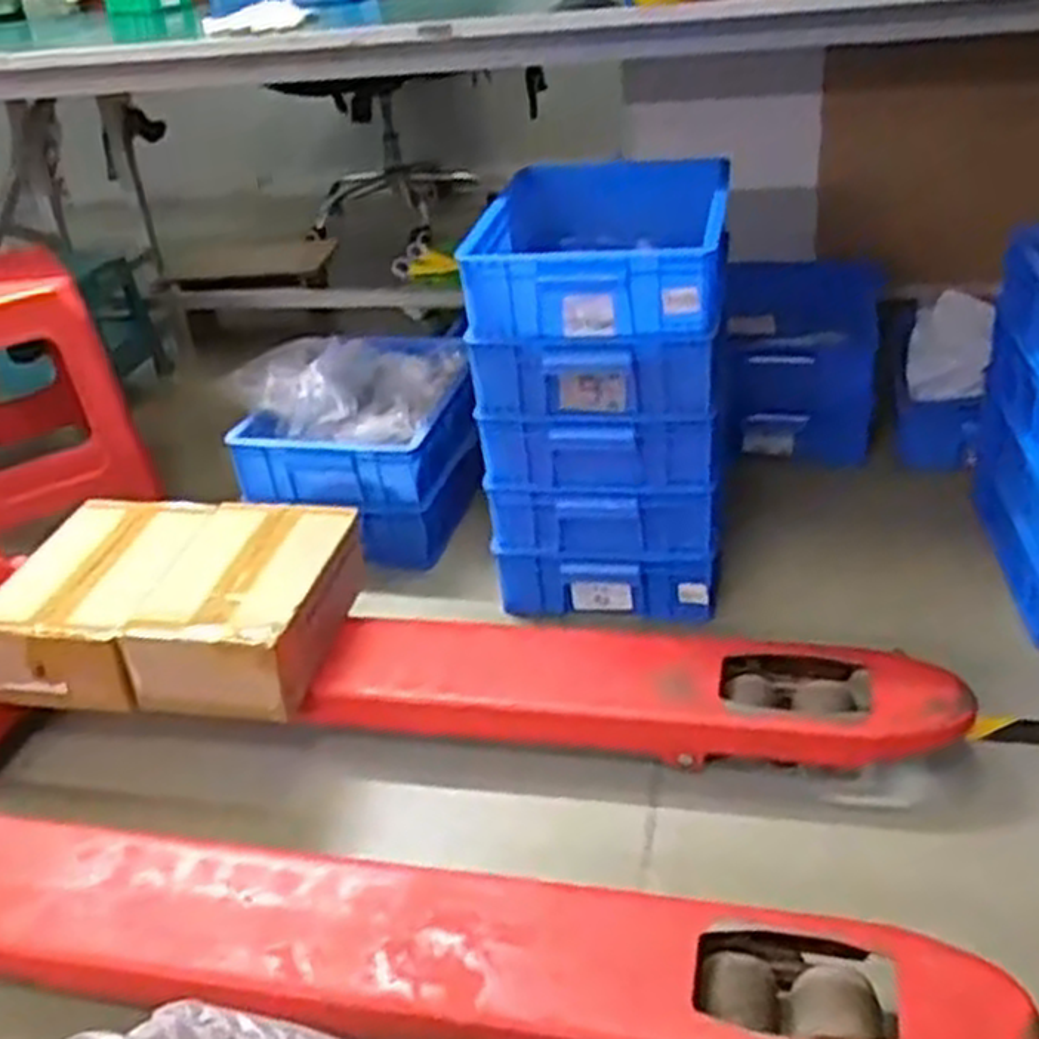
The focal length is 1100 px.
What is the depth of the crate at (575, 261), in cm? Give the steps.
Endpoints: (455, 254), (725, 247)
Actual size ≈ 34.8 cm
Size in pixels = √((725 − 455)² + (254 − 247)²) = 270 px
Distance = focal length × actual size / size in pixels = 1100 × 34.8 / 270 = 141.8 cm
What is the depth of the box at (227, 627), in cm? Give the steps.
Endpoints: (129, 620), (345, 619)
Actual size ≈ 26.7 cm
Size in pixels = √((345 − 129)² + (620 − 619)²) = 216 px
Distance = focal length × actual size / size in pixels = 1100 × 26.7 / 216 = 136.0 cm
